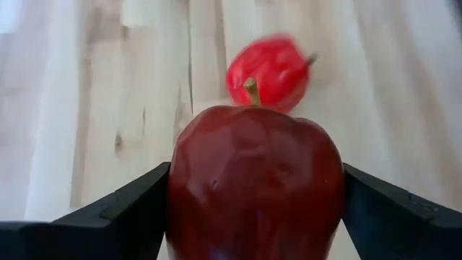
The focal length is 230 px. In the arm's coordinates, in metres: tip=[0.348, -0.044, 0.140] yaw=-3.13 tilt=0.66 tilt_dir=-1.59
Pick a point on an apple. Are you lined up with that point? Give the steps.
Apple: pixel (254, 181)
Where the gripper would land if it went straight down: (255, 173)
Gap right in the image: about -0.004 m
Gap up in the image: about -0.007 m
Image right, in the arm's axes = (cos(yaw), sin(yaw)) = (cos(-3.13), sin(-3.13)) = (-1.000, -0.012)
Image up, in the arm's axes = (-sin(yaw), cos(yaw)) = (0.012, -1.000)
Move = gap right * image right + gap up * image up = -0.004 * (-1.000, -0.012) + (-0.007) * (0.012, -1.000) = (0.004, 0.007) m
Goal = tip + move = (0.348, -0.044) + (0.004, 0.007) = (0.352, -0.037) m
Distance to move = sqrt(0.004^2 + 0.007^2) = 0.008 m
Lined up (within 0.02 m)? 0.008 < 0.02, so yes
